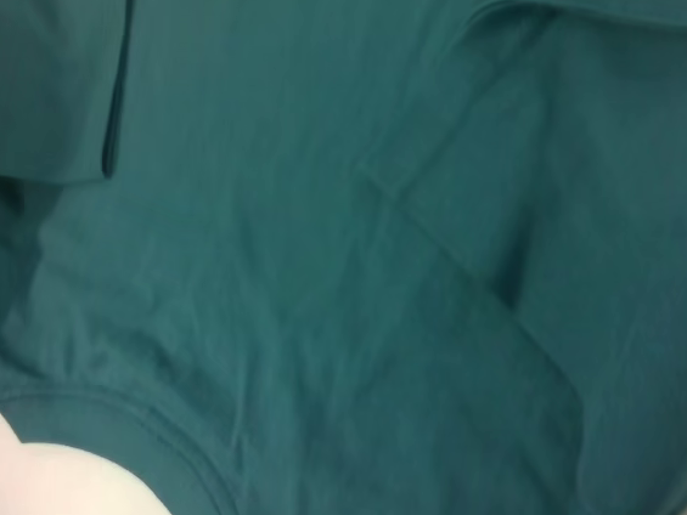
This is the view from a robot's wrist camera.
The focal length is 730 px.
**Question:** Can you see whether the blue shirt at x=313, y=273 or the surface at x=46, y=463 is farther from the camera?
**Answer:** the surface at x=46, y=463

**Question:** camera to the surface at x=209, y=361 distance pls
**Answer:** 0.292 m

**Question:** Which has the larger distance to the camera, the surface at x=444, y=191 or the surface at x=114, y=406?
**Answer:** the surface at x=114, y=406

